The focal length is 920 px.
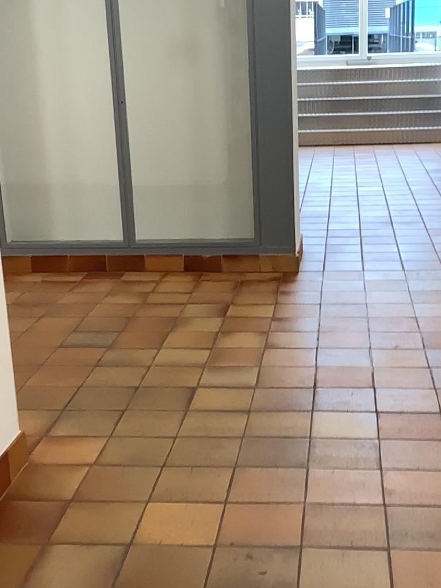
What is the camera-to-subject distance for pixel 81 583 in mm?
2572

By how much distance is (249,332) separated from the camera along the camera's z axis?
4617 mm

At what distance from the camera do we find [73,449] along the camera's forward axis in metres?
3.38

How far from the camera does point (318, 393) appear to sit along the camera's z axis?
3.82m

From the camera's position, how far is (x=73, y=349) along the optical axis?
4.47 metres

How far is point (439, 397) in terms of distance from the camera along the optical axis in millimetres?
3712

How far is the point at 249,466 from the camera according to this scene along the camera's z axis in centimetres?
320

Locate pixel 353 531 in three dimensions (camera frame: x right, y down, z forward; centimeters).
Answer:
(40, 71, 276)

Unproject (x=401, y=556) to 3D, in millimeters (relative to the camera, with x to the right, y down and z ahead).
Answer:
(515, 749, 2609)

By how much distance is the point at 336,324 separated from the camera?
15.3 feet

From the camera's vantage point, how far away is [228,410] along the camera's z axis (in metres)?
3.69
